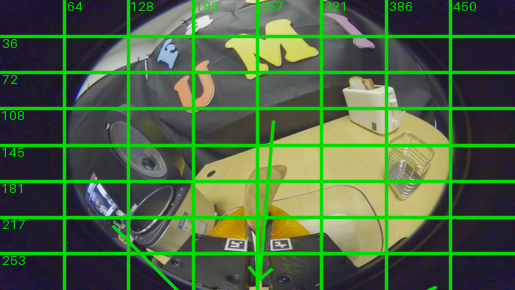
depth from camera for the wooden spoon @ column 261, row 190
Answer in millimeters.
99 mm
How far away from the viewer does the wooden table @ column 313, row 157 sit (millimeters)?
392 mm
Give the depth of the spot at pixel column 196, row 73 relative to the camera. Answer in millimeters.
567 mm
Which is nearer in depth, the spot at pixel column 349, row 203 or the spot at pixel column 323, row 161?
The spot at pixel column 349, row 203
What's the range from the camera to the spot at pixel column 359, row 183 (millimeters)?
222 mm
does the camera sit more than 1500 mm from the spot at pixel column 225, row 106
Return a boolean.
False
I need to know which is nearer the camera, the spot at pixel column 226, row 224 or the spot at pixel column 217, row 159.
The spot at pixel column 226, row 224
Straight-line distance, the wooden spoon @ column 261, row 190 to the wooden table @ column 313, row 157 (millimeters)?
345 mm
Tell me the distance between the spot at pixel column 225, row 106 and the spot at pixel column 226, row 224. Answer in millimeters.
671 mm
